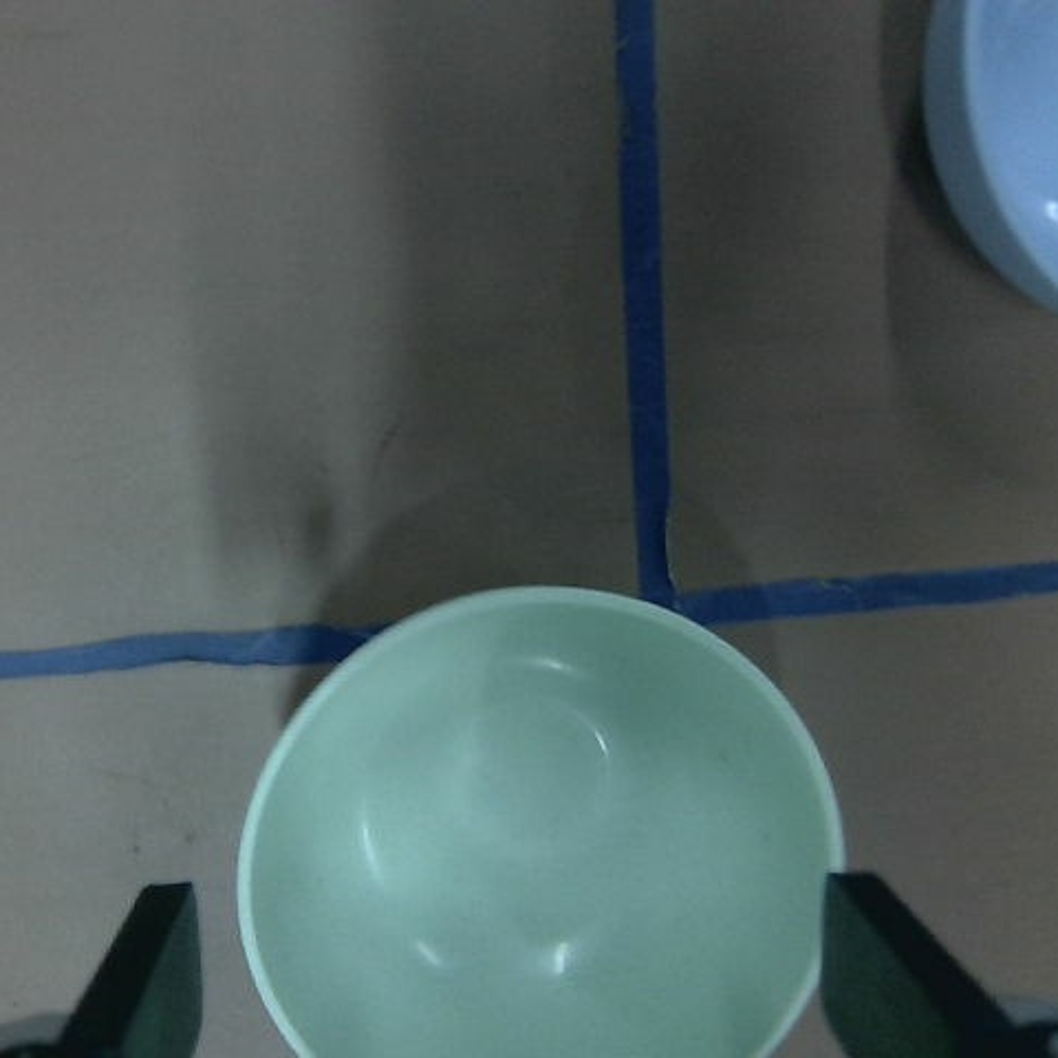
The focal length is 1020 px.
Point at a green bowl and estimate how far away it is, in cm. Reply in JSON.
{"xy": [543, 827], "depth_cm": 27.7}
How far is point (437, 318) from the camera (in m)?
0.261
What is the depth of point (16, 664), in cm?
27.0
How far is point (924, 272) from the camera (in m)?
0.264
